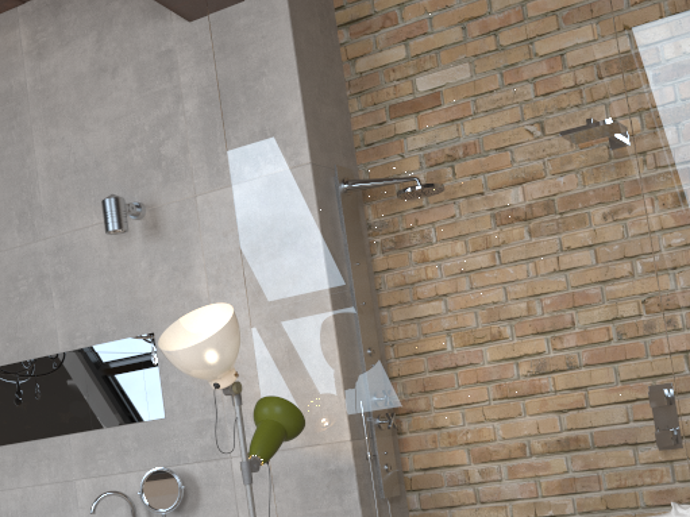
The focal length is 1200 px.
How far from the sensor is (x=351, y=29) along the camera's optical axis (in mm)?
4117

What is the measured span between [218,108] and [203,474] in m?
1.56

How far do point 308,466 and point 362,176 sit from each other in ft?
3.29

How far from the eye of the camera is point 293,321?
4.14 metres

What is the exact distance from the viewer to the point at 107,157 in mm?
5392

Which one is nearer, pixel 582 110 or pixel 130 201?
pixel 582 110

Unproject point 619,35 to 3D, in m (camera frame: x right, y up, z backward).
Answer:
(0.81, 0.66, -3.69)

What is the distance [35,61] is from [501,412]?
3.04m

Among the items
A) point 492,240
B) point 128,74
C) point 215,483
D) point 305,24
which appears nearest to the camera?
point 492,240

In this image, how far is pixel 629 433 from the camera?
11.7 ft

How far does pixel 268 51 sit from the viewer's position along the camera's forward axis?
4271 millimetres

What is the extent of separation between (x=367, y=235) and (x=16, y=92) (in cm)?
243

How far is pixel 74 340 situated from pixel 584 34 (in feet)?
9.11

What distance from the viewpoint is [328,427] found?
405 cm

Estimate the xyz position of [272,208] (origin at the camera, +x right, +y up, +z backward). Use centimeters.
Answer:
(-26, 17, -422)

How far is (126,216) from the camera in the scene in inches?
201

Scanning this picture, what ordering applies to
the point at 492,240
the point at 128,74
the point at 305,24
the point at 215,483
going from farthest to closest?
1. the point at 128,74
2. the point at 215,483
3. the point at 305,24
4. the point at 492,240

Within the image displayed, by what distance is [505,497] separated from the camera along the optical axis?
147 inches

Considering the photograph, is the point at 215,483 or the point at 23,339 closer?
the point at 215,483

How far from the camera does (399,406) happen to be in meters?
3.93

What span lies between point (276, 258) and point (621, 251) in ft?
3.94

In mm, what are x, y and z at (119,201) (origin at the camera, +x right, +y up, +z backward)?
(-962, 242, -5095)

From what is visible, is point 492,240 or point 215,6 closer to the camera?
point 492,240
